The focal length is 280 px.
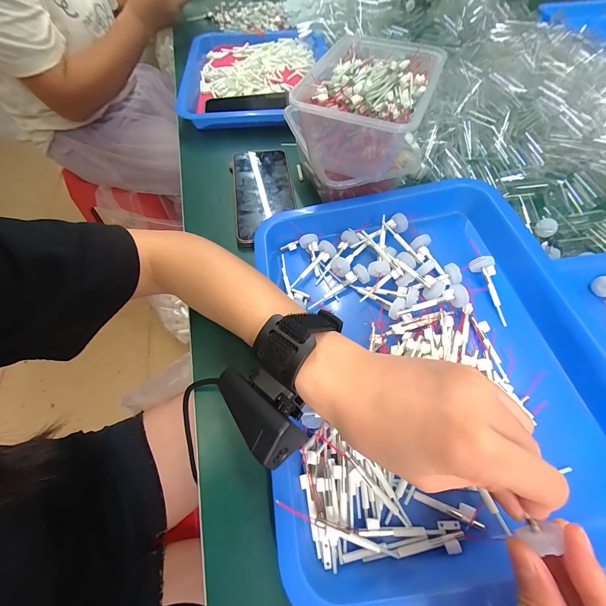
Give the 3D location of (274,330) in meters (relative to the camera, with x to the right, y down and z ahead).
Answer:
(-0.018, 0.017, 0.172)

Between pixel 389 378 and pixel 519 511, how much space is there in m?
0.091

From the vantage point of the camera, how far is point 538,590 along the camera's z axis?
123 mm

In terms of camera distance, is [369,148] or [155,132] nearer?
[369,148]

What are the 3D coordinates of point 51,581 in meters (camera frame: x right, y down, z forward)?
(-0.257, 0.284, 0.283)

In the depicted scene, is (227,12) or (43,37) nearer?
(43,37)

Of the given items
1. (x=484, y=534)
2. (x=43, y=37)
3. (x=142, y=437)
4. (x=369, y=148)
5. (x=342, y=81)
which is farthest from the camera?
(x=43, y=37)

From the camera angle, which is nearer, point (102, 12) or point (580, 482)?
point (580, 482)

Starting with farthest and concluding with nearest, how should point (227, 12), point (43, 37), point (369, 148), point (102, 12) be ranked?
1. point (227, 12)
2. point (102, 12)
3. point (43, 37)
4. point (369, 148)

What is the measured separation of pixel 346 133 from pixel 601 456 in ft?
1.117

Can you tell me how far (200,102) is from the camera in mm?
508

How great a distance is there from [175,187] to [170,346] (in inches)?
23.56

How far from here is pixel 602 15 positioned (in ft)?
2.293

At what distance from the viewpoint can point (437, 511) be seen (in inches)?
7.57

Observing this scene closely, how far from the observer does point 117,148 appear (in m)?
0.653

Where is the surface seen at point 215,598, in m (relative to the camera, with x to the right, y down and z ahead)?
(-0.059, 0.199, 0.186)

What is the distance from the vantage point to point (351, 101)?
0.258 metres

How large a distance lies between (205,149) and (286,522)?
48.0 cm

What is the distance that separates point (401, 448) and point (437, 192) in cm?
27.8

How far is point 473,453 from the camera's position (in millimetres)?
108

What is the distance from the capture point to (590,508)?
184 mm

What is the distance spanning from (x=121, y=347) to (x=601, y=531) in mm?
1188

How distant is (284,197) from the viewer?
35.4cm
